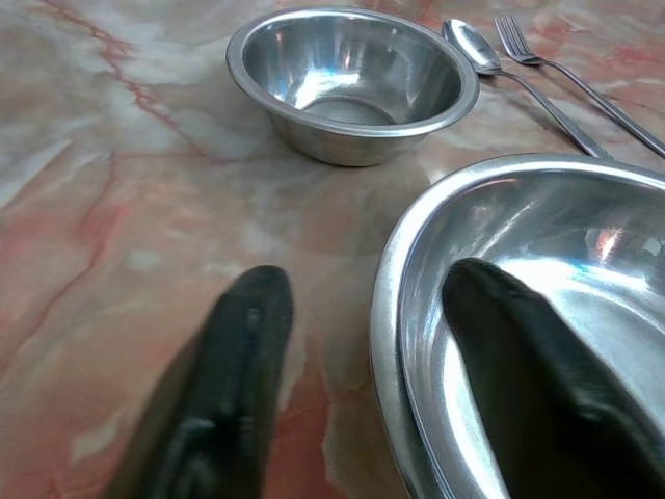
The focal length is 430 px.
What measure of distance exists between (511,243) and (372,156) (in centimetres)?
7.6

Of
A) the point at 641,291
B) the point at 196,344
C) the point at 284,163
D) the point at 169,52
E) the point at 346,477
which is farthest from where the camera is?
the point at 169,52

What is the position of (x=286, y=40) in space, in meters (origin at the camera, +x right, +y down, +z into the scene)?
(-0.026, -0.109, 0.218)

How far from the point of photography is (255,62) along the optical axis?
0.681ft

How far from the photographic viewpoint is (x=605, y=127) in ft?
0.855

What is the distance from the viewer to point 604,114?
0.270 m

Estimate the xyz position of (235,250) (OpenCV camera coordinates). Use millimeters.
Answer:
(-41, 0, 174)

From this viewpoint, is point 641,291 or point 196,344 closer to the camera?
point 196,344

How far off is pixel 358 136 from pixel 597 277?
0.115 meters

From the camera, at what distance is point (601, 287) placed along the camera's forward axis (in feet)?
0.568

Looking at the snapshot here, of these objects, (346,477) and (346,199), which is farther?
(346,199)

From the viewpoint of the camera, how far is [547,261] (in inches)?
6.91

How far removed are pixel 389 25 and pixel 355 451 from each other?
0.210m

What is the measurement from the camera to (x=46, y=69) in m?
0.252

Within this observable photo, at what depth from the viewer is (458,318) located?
0.316ft

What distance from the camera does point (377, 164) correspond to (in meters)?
0.215

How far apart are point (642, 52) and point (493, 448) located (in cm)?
39.6

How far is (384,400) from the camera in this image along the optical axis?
9.6 cm

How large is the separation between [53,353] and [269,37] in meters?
0.171

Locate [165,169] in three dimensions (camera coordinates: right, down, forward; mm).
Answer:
(-82, -39, 202)

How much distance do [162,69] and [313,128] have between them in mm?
145

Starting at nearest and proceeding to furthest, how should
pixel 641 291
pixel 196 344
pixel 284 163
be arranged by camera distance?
pixel 196 344 → pixel 641 291 → pixel 284 163

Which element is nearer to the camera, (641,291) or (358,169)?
(641,291)
